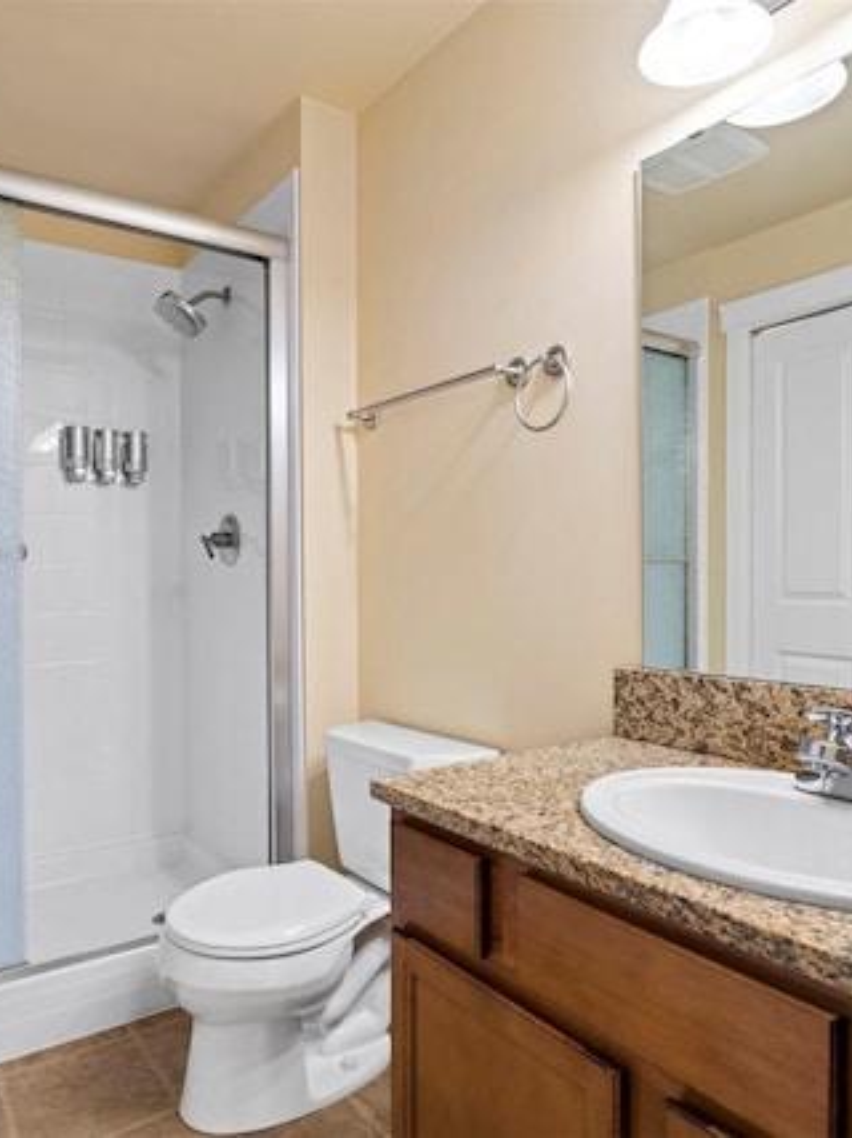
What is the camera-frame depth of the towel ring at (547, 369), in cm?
153.6
